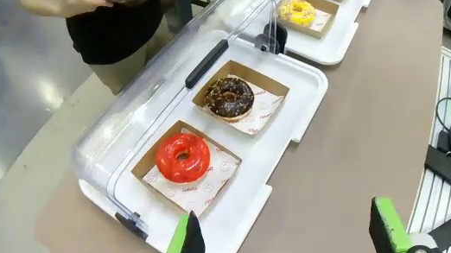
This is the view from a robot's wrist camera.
Looking at the chocolate donut at [229, 97], how wide is it?
A. 0.061 m B. 0.087 m
Answer: B
What distance separates the red donut at [182, 157] from the camera?
A. 0.515 m B. 0.740 m
Answer: A
Along the viewing direction, how far away is the chocolate donut at [229, 97]?
A. 0.206 m B. 0.122 m C. 0.348 m D. 0.585 m
Answer: D
